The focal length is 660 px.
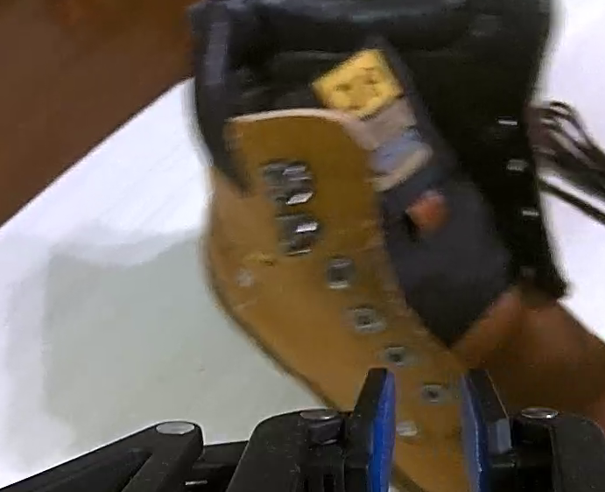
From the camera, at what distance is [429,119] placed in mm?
239

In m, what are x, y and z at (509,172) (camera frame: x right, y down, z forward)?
(0.081, -0.029, 0.251)

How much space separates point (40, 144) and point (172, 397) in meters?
1.106

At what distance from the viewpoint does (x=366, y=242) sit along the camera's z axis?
8.01 inches

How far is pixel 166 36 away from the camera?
145.6cm

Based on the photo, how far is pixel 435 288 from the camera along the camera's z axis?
240 mm

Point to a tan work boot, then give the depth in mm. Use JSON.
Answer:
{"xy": [327, 262], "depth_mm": 212}

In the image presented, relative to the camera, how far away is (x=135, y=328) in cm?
34.7

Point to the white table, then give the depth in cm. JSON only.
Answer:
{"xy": [73, 312], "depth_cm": 35.3}

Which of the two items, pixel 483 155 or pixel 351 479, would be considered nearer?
pixel 351 479

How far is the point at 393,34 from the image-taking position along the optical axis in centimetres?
24.7

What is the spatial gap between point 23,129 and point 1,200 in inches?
7.35

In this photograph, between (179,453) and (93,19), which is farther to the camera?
(93,19)

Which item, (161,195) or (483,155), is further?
(161,195)

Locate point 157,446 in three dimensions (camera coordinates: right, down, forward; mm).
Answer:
(-22, 28, 90)

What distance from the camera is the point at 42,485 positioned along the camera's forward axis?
0.254 ft

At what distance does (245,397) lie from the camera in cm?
32.5

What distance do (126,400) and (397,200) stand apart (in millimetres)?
184

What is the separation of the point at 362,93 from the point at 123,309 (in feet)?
0.659
